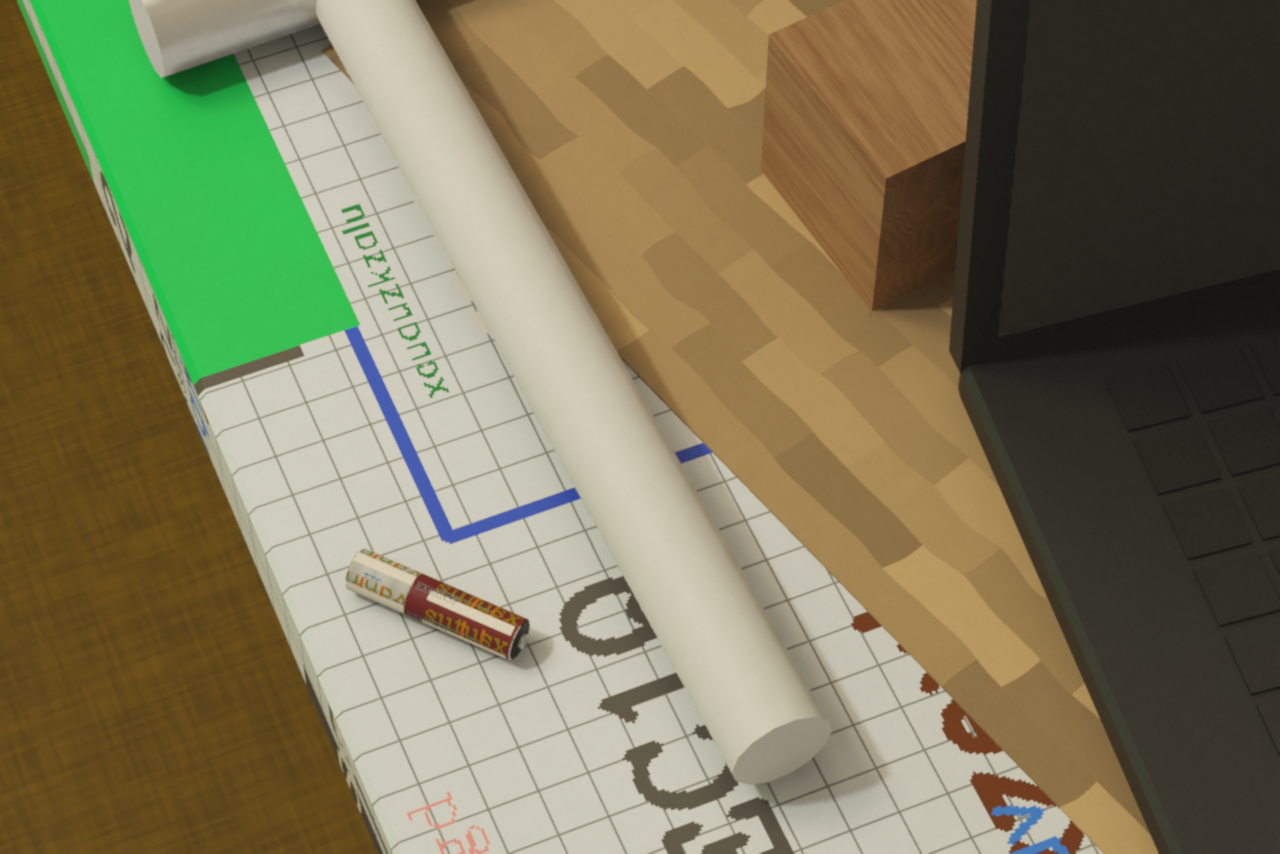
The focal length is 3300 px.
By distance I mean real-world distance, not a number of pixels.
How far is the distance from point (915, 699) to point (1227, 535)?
0.084 metres

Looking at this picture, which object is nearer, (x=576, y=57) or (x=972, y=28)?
(x=972, y=28)

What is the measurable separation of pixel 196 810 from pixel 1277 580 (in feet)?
3.371

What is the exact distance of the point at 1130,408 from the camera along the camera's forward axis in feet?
2.612

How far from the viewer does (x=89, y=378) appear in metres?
1.867

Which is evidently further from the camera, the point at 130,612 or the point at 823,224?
the point at 130,612

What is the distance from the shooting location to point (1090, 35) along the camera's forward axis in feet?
2.388

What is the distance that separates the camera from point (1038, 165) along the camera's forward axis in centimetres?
75.6

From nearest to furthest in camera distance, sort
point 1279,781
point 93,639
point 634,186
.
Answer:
point 1279,781, point 634,186, point 93,639

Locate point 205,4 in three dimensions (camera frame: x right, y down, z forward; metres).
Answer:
(-0.112, -0.109, 0.854)

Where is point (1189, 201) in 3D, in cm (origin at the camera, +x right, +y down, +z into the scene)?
(13.0, -5.3, 78.1)

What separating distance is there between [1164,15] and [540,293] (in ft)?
0.547

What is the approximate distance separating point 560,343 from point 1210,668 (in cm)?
17.1

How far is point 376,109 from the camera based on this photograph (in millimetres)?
843

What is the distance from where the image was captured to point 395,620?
77.7 cm

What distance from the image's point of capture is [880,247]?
80.8 cm

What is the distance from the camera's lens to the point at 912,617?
77.7 centimetres

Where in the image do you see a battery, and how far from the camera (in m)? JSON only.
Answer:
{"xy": [437, 604], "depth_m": 0.768}
